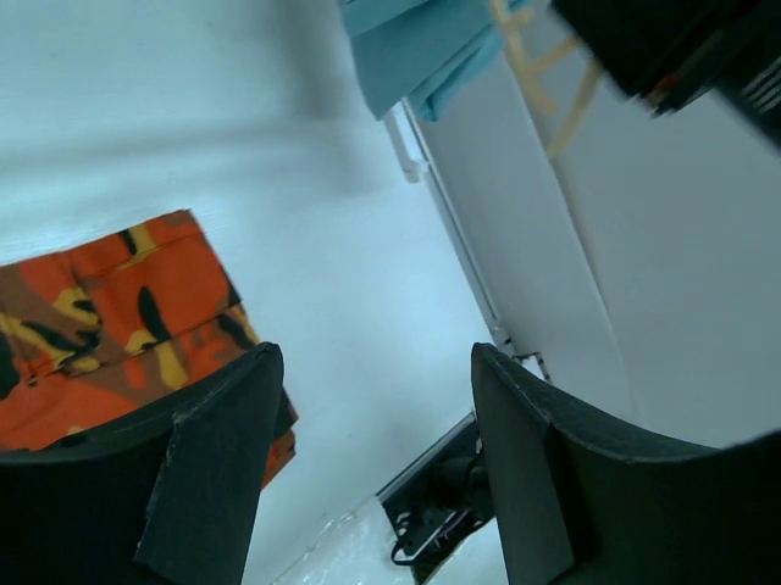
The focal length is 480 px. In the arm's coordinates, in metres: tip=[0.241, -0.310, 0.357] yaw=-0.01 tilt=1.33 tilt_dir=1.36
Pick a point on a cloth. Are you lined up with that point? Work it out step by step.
Cloth: at (419, 49)
Going straight down, the gripper lands at: (123, 434)
Error right in the image ≈ 0.168 m
Error up in the image ≈ 0.386 m
Image right, in the arm's axes = (cos(yaw), sin(yaw)) = (cos(-0.01), sin(-0.01)) = (1.000, -0.010)
Image up, in the arm's axes = (-sin(yaw), cos(yaw)) = (0.010, 1.000)
Move = error right * image right + error up * image up = 0.168 * (1.000, -0.010) + 0.386 * (0.010, 1.000) = (0.172, 0.384) m
Target = tip + move = (0.241, -0.310) + (0.172, 0.384) = (0.413, 0.074) m
Length of the move = sqrt(0.172^2 + 0.384^2) = 0.421 m
Lined up (within 0.02 m)? 0.421 >= 0.02, so no
